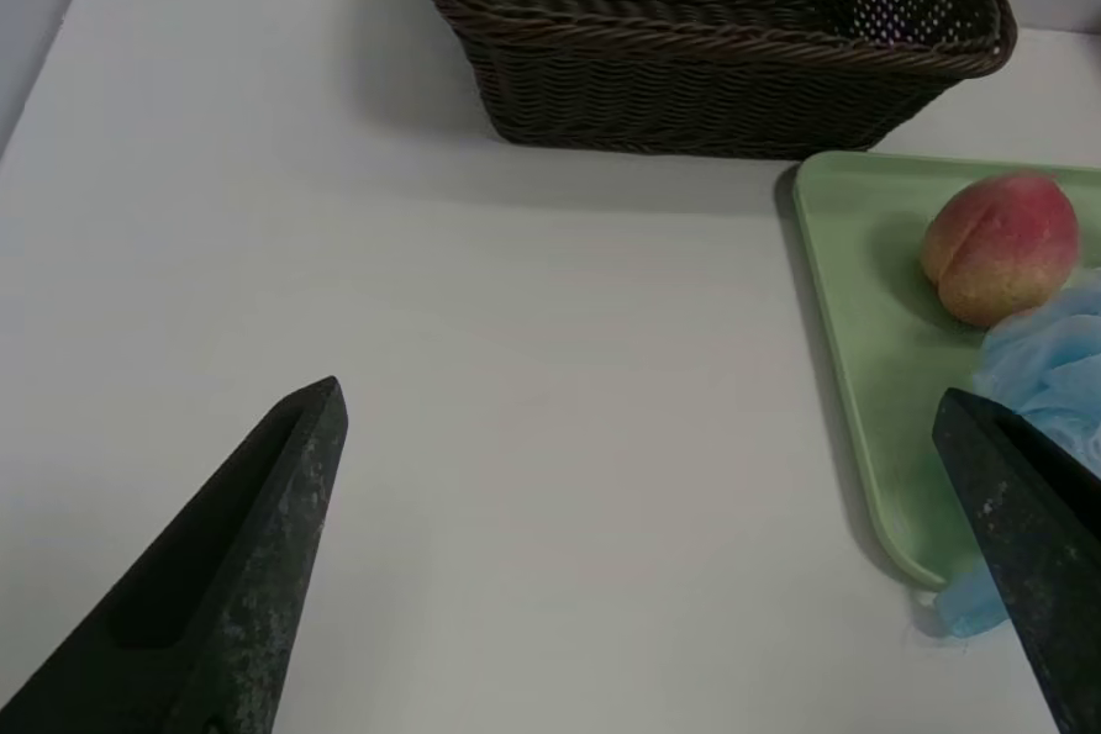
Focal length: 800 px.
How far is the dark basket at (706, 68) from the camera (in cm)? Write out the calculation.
True size ≈ 25.9 cm
Edges: (474, 69), (996, 69)
Size in pixels = 996 - 474 = 522 px
Distance from the camera = focal length · true size / size in pixels = 800 · 25.9 / 522 = 39.7 cm
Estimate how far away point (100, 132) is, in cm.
42.3
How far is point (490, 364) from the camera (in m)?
0.376
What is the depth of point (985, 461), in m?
0.107
